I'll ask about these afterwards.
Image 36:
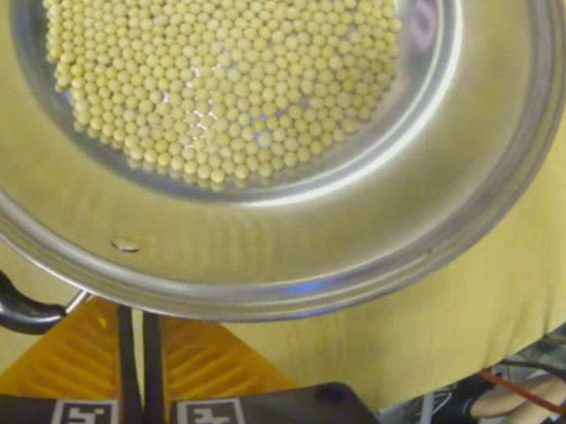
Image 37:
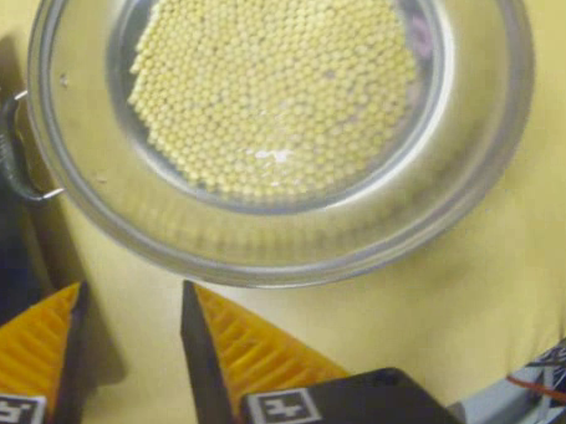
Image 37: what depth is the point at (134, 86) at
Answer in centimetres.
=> It's about 25.5 centimetres away.
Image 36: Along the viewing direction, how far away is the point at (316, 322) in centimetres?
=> Looks like 21.0 centimetres.
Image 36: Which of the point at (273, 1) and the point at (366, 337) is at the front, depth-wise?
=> The closer one is the point at (273, 1).
